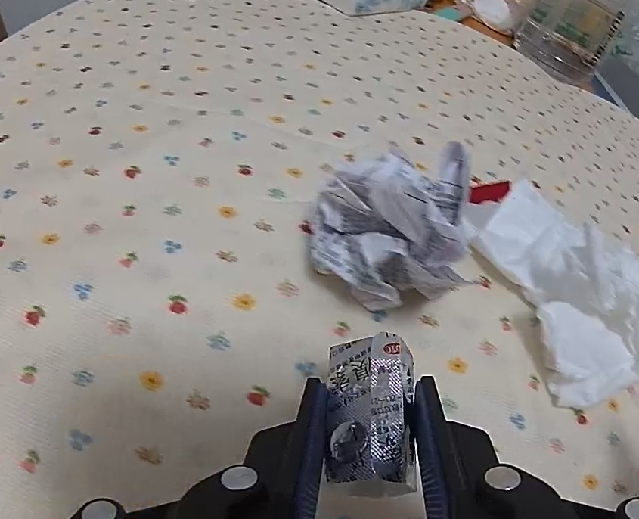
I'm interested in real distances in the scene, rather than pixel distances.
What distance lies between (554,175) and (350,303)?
22.5 cm

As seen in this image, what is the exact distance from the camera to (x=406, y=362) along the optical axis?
0.396ft

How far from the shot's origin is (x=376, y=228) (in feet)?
0.539

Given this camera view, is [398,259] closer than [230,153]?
Yes

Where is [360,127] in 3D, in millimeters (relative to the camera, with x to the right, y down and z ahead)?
(25, -84, 286)

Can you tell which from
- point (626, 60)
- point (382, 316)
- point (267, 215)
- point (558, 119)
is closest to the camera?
point (382, 316)

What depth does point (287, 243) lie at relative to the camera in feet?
0.674

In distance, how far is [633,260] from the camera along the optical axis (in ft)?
0.722

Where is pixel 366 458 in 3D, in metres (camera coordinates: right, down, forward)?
(0.011, 0.048, 0.104)

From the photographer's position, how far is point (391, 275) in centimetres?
16.3

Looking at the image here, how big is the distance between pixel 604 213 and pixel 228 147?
0.901ft

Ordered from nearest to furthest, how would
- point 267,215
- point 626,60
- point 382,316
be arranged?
1. point 382,316
2. point 267,215
3. point 626,60

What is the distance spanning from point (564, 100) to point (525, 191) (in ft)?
1.006

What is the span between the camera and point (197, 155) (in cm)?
23.0

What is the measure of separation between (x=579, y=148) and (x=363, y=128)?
0.233 meters

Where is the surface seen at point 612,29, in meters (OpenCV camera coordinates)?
(0.363, -0.300, 0.454)

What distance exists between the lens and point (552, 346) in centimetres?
18.0

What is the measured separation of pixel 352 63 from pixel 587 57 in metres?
0.362

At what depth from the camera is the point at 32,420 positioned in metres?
0.125

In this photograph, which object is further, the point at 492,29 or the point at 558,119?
the point at 492,29

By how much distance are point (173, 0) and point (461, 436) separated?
1.450ft

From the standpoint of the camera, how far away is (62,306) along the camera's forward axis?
155 mm

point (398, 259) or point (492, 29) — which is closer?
point (398, 259)
